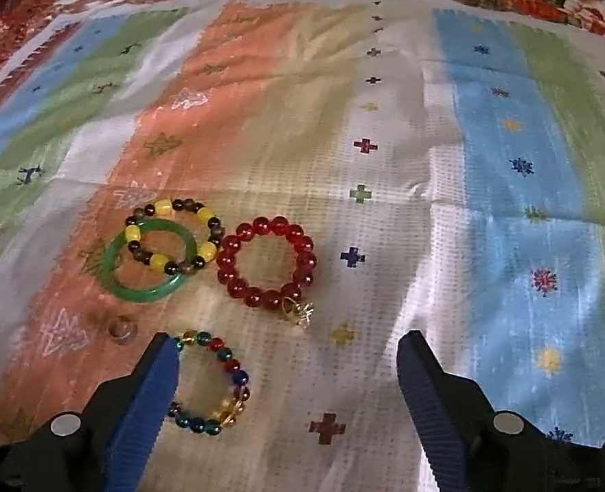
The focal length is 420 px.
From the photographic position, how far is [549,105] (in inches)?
15.16

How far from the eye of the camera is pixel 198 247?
0.30 metres

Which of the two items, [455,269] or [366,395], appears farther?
[455,269]

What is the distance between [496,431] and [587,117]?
44.7 centimetres

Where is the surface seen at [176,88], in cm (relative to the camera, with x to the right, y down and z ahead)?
(-14.1, -17.7, 43.7)

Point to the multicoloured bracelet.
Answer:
(213,380)

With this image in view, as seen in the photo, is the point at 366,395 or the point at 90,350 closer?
the point at 366,395

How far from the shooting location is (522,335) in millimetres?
242

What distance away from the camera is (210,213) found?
1.051ft

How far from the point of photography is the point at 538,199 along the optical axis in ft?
1.00

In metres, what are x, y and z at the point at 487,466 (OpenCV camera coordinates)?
(0.036, 0.043, 0.068)

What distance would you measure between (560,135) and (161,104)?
1.367 ft

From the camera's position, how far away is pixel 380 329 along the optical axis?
25.3 cm

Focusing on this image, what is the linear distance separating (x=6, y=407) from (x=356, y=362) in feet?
0.79

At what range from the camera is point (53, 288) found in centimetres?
28.5

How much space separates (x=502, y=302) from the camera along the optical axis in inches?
10.11

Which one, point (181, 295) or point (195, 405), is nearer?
point (195, 405)

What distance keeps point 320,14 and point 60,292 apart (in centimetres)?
48.0
